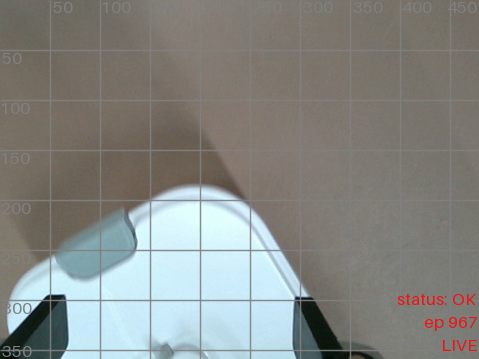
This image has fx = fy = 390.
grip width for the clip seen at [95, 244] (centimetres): 3.6
